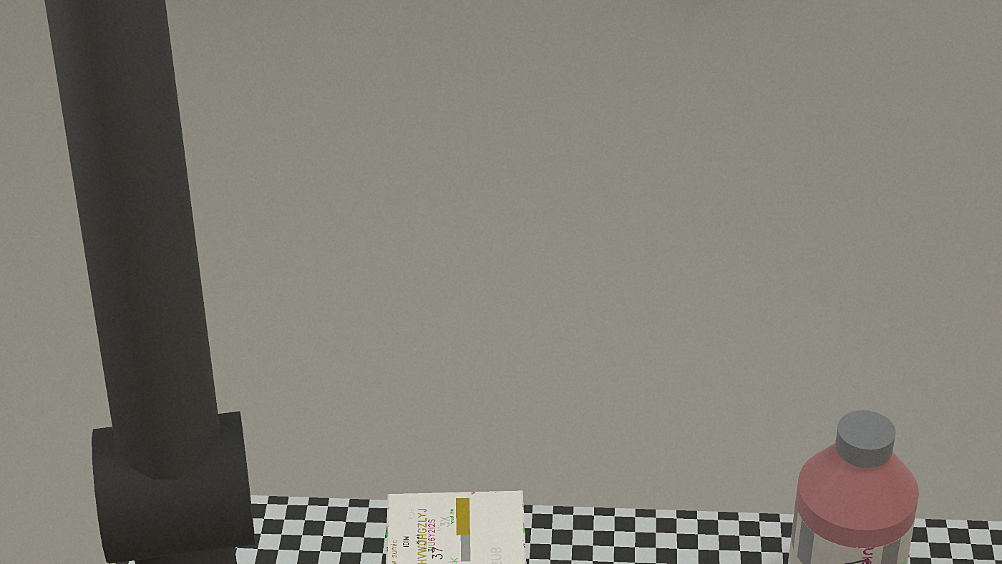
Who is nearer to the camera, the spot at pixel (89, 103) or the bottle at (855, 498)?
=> spot at pixel (89, 103)
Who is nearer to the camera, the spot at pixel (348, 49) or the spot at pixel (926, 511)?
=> spot at pixel (926, 511)
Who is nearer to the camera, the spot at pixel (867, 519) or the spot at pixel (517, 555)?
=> spot at pixel (517, 555)
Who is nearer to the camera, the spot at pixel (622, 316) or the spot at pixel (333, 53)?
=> spot at pixel (622, 316)
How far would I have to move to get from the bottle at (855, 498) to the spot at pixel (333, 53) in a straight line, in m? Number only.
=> 1.87
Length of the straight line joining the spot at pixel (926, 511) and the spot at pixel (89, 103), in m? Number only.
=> 1.45
